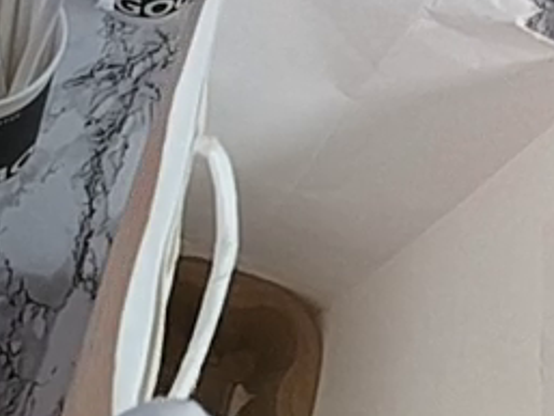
- Work out how much farther the spot at (26, 324) lies from the camera than the spot at (283, 54) does.
A: 151 millimetres
B: 104 millimetres
C: 220 millimetres
- A: 151 millimetres
- Work out how much farther the spot at (307, 113) lies from the camera than the spot at (531, 328) does.
A: 17 millimetres
B: 37 millimetres
C: 82 millimetres
- B: 37 millimetres
- Work out how much farther the spot at (302, 397) lies from the camera than the spot at (522, 345) does.
A: 227 millimetres
B: 56 millimetres
C: 90 millimetres
D: 143 millimetres
- D: 143 millimetres
- i need the depth for the spot at (1, 65)
A: 531 millimetres
B: 190 millimetres
C: 318 millimetres
D: 886 millimetres
- C: 318 millimetres
- Distance from the spot at (522, 345) to the spot at (531, 328)?
- 5 millimetres.
